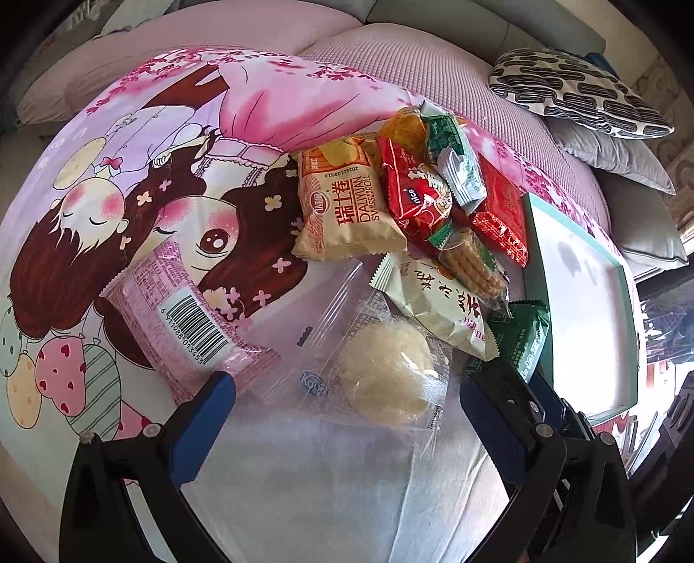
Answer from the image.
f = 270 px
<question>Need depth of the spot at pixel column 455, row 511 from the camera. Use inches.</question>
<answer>5.3</answer>
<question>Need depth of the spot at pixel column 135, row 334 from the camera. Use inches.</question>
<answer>4.1</answer>
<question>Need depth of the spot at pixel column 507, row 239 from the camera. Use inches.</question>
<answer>6.9</answer>
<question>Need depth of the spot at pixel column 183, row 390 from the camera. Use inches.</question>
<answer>4.0</answer>
